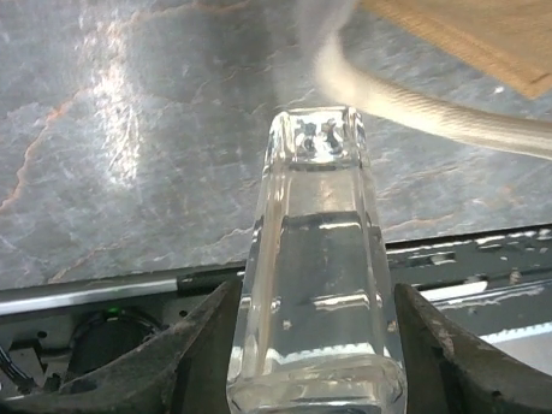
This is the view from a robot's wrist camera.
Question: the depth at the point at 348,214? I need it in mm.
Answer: 164 mm

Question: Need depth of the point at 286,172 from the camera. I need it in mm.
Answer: 188 mm

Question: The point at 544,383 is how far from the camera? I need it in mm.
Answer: 68 mm

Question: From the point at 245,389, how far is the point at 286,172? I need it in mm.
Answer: 94 mm

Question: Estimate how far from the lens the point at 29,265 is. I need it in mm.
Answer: 343 mm

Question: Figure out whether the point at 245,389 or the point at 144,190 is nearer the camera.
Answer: The point at 245,389

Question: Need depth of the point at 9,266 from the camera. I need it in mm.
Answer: 341 mm

